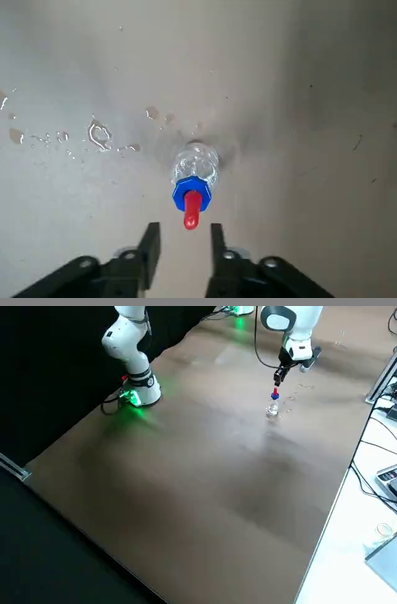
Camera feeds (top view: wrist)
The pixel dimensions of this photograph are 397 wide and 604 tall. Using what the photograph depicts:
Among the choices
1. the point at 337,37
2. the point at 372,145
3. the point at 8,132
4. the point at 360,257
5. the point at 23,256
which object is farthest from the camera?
the point at 23,256

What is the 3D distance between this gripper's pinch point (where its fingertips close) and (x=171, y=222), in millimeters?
206

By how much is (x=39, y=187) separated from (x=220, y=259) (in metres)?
0.345

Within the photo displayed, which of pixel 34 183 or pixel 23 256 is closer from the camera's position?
pixel 34 183

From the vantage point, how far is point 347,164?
0.315 meters

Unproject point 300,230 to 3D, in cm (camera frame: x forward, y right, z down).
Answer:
(34.5, 14.6, 11.6)

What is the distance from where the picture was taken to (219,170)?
0.327m

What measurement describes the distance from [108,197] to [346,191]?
333 millimetres

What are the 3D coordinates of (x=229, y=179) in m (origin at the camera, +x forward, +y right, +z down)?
(0.329, 0.042, 0.041)

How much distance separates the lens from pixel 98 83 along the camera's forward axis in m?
0.304

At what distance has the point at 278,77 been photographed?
0.290 metres

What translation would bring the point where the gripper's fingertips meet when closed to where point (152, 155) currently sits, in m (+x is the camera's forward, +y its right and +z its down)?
(0.170, -0.055, -0.047)

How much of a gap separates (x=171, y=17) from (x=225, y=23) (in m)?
0.063

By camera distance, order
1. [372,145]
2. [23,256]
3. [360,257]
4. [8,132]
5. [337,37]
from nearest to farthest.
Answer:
1. [337,37]
2. [372,145]
3. [8,132]
4. [360,257]
5. [23,256]

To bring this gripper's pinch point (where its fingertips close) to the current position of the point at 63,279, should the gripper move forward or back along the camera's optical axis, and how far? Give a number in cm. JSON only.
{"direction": "back", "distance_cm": 6.4}

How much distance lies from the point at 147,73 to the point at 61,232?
275 mm

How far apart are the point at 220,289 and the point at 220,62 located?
0.852 feet

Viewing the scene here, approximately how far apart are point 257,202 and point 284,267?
24.4cm

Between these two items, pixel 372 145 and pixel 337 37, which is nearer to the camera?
pixel 337 37

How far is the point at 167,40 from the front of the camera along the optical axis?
28.5 cm

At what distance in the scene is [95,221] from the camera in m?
0.360

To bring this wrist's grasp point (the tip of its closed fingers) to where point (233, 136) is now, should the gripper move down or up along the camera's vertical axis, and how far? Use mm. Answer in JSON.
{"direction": "up", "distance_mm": 72}

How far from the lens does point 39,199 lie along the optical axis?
1.164 feet

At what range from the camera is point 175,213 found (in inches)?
13.74

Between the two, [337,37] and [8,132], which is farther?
[8,132]

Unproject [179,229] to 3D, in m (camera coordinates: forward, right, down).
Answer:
(0.356, -0.029, 0.118)

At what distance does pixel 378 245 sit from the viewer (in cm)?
34.5
